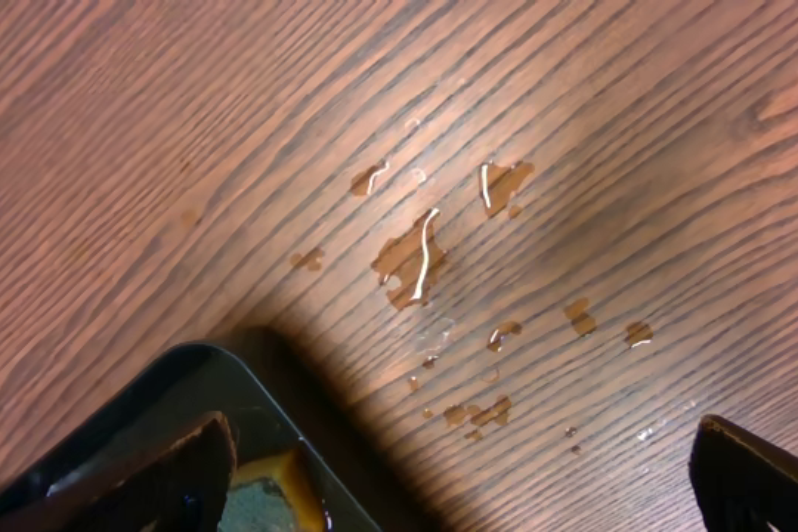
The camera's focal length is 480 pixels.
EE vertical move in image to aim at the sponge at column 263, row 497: Down
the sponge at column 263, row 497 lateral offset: Left by 8.7 cm
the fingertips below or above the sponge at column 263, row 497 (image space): Above
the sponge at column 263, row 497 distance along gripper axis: 7.7 cm
